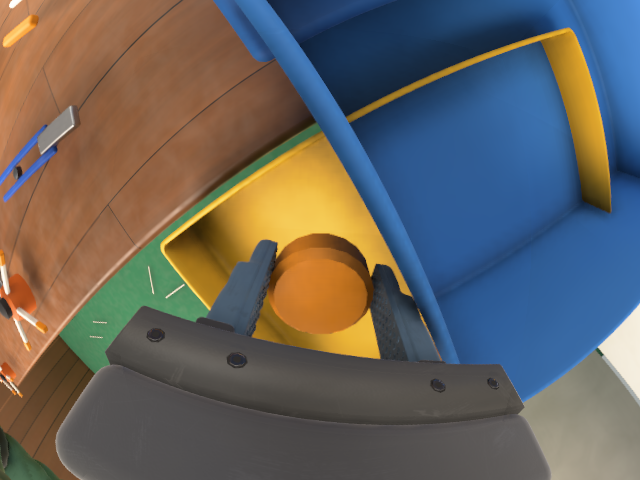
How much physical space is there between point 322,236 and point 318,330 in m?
0.052

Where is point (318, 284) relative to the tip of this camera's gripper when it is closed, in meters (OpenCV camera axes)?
(-0.003, 0.006, -0.021)

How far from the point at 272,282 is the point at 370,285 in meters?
0.050

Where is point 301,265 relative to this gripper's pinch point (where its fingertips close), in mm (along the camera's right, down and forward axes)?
(-11, -4, -25)

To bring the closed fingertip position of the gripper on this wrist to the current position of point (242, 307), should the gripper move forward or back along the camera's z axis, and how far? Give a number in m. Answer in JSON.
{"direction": "back", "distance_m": 0.063}

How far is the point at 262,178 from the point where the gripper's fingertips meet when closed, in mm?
146

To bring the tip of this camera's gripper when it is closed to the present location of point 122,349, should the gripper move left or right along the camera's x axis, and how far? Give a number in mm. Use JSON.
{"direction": "left", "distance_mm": 46}

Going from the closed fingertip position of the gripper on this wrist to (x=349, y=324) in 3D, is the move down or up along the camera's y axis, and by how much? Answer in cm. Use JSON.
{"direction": "down", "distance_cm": 3.0}

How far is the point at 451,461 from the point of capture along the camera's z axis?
37mm

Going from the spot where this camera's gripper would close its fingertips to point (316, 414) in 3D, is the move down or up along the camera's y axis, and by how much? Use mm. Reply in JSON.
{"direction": "down", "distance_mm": 19}

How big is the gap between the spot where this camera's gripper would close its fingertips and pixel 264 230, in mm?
147

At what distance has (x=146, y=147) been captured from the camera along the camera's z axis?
25.8 cm

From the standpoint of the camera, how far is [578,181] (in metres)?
0.240

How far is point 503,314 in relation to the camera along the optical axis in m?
0.224

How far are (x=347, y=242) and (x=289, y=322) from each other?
0.176 ft

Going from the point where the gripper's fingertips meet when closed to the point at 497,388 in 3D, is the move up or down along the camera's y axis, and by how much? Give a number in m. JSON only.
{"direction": "down", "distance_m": 0.027}

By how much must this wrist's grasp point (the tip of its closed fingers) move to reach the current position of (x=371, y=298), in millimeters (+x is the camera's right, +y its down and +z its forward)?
(25, 15, -14)

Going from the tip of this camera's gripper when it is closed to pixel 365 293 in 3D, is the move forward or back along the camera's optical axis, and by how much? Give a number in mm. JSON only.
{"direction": "back", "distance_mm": 19}

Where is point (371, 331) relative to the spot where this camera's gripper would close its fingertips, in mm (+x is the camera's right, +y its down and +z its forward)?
(66, 106, 186)

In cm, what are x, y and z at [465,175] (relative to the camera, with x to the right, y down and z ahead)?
(15.2, -6.7, 24.7)
